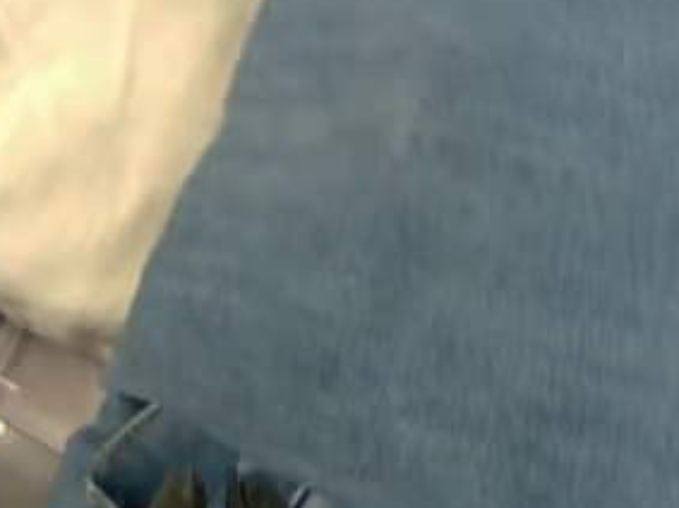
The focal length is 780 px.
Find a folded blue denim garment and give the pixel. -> (598, 200)
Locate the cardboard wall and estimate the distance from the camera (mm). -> Not in frame
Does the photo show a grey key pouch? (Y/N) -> N
